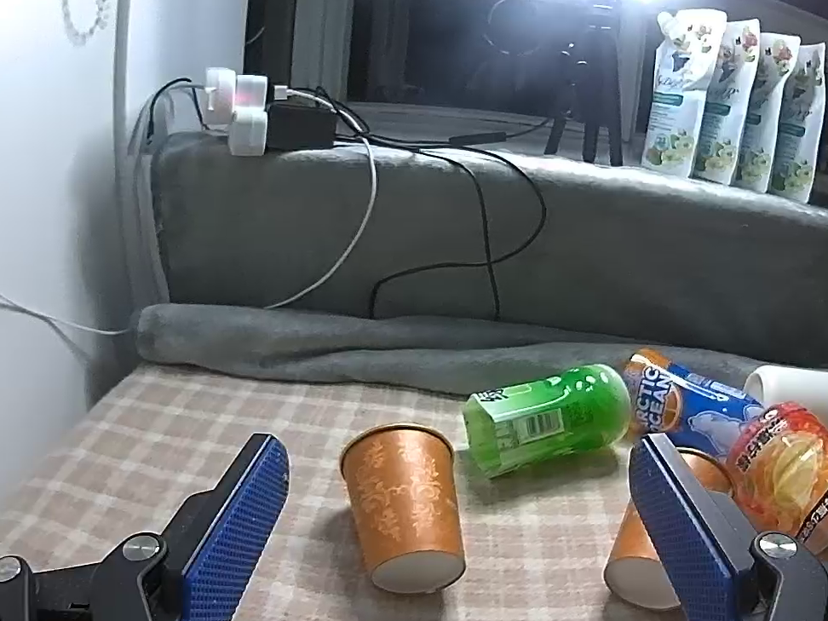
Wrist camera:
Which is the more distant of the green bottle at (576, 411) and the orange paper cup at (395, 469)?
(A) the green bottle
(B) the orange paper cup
A
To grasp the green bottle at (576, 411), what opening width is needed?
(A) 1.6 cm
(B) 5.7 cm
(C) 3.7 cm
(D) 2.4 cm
B
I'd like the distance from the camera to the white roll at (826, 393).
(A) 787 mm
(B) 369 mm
B
